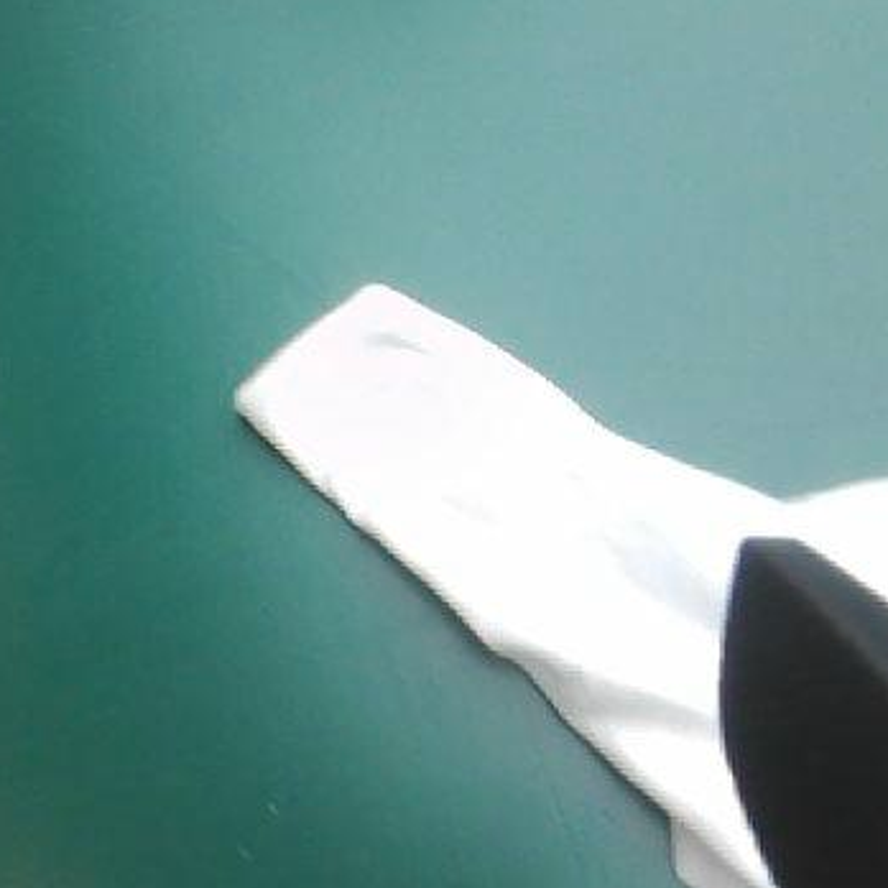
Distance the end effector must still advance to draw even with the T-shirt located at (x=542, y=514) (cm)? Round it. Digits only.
22

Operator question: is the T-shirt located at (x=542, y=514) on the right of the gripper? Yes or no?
yes

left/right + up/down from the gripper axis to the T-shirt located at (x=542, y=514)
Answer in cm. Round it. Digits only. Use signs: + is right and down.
6, 12

